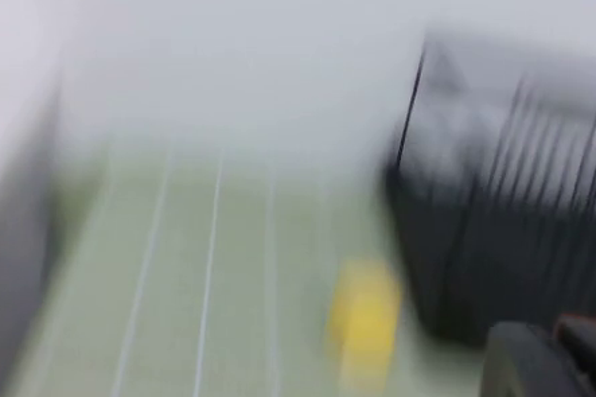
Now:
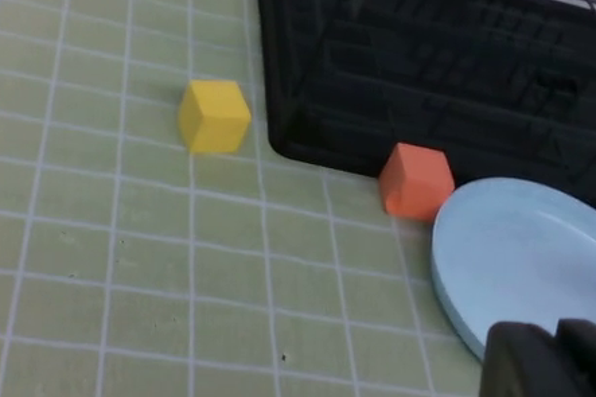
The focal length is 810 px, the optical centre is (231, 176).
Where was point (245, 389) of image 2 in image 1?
out of view
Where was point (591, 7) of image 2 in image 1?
out of view
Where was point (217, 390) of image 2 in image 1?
out of view
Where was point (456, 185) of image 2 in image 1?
out of view
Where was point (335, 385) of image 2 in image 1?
out of view
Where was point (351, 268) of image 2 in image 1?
out of view
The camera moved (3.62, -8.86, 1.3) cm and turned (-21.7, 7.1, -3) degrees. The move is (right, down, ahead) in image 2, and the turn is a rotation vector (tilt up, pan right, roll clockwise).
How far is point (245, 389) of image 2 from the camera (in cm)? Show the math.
Match in image 1: out of view, so can't triangulate
Estimated depth ≈ 44.1 cm
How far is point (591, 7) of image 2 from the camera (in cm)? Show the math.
Match in image 1: out of view, so can't triangulate
Estimated depth ≈ 84.7 cm
